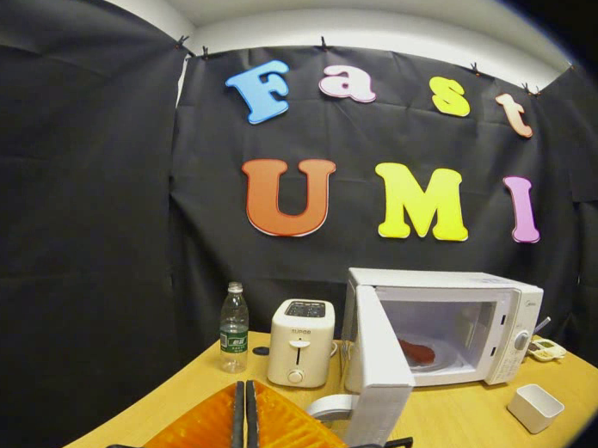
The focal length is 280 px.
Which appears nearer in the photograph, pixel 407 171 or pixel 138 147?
pixel 138 147

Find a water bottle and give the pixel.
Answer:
(233,328)

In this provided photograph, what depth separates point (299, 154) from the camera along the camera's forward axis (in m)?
0.921

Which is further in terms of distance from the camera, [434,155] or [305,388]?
[434,155]

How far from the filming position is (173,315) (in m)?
0.785

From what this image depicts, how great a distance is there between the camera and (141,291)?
2.259ft

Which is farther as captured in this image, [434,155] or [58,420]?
[434,155]

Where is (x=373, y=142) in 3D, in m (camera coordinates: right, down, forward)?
(0.272, -0.333, 0.921)

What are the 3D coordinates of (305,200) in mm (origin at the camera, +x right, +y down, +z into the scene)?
(24, -86, 889)

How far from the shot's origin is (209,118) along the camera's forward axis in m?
0.938

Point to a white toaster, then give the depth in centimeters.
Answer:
(300, 342), 42.7 centimeters

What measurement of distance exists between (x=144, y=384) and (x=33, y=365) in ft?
1.290

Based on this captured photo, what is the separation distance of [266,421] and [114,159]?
814 mm

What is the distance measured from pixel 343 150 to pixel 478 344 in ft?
2.513

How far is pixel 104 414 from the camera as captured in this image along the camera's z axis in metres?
0.465

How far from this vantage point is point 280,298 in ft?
2.736

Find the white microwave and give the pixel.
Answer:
[480, 314]

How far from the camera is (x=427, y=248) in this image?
844mm

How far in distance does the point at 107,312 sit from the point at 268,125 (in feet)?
2.848

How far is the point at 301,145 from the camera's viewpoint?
3.039ft
